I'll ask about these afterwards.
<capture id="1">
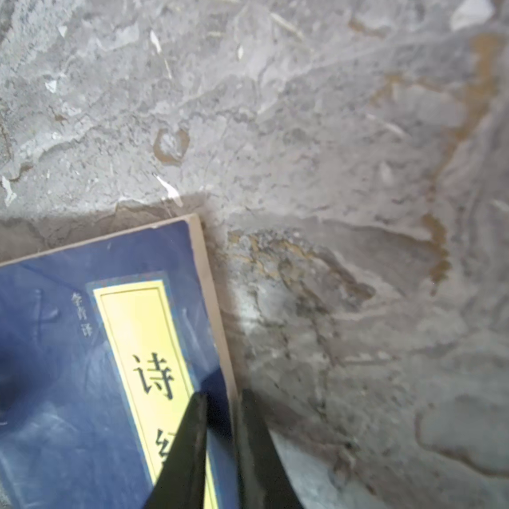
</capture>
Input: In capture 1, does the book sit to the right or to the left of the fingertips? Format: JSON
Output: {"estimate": "left"}
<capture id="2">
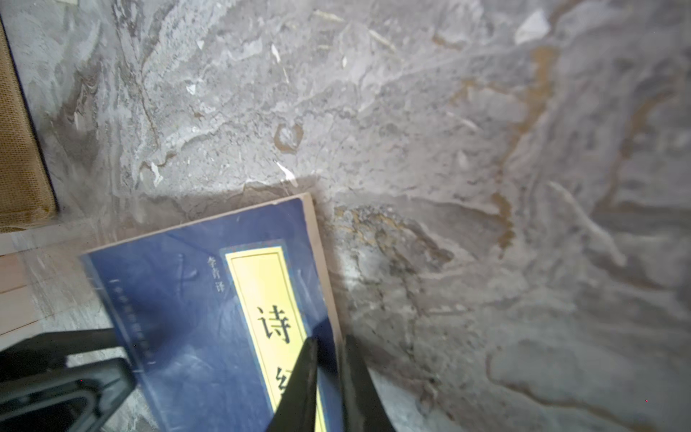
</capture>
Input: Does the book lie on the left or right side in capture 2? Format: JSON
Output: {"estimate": "left"}
